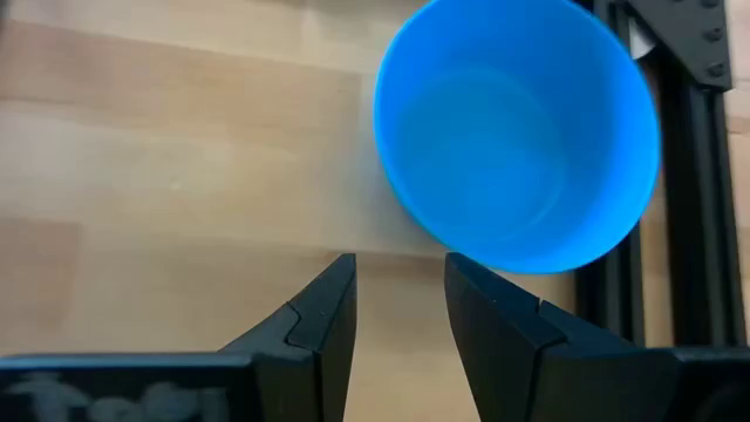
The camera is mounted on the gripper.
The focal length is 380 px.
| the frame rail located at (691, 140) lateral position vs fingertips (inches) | right: 6.4 |
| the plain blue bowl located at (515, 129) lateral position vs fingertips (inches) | right: 2.5 |
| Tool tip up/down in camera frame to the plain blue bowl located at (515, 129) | up |
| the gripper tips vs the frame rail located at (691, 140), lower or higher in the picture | lower |
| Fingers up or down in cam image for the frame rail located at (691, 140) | up |
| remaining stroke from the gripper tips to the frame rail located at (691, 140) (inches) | 4.3 |
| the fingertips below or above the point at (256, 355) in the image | above |
